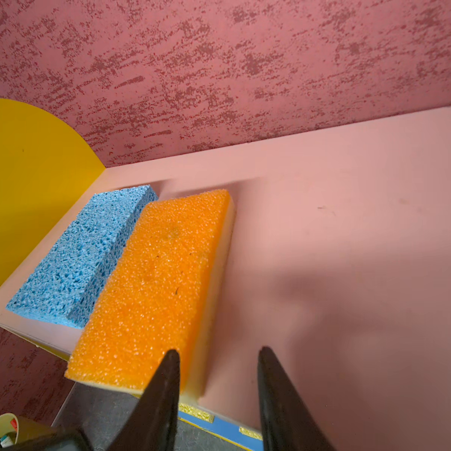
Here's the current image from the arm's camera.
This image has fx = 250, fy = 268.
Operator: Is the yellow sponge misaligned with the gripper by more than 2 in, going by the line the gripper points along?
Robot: no
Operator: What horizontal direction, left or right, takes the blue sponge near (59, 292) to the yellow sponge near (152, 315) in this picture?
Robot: right
